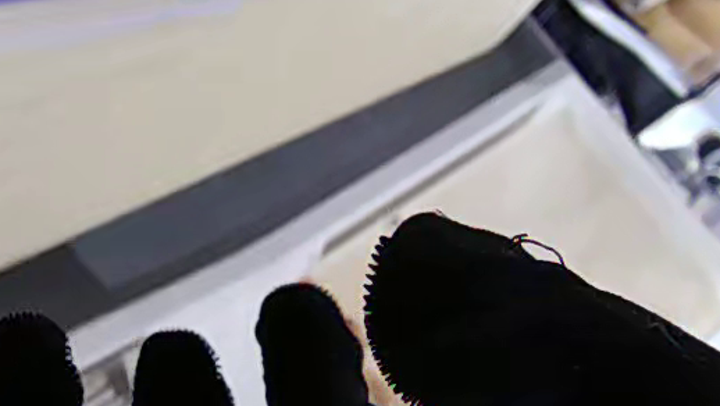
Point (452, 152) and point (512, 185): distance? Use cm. Close to 8.3 cm.
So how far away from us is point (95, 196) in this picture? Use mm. Approximately 520 mm.
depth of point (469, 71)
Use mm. Maybe 932 mm.
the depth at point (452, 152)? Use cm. Around 85.6 cm.
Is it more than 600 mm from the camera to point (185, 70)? no
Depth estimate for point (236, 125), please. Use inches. The camera is 23.6 in from point (236, 125).
